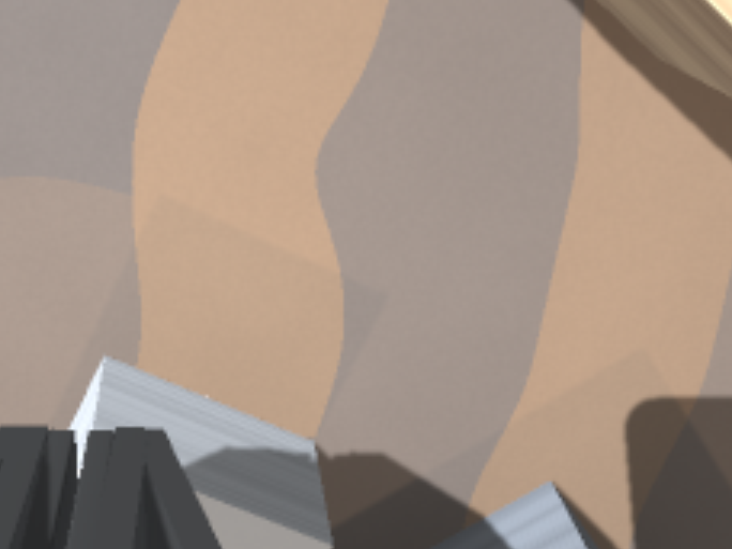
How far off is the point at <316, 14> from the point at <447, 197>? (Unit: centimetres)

~2.5 cm

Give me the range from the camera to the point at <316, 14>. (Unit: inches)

~4.6 in

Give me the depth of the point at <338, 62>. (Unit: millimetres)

~119 mm

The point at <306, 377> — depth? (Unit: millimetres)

~132 mm

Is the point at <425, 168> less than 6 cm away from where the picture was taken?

no

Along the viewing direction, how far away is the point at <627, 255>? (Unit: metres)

~0.132 m

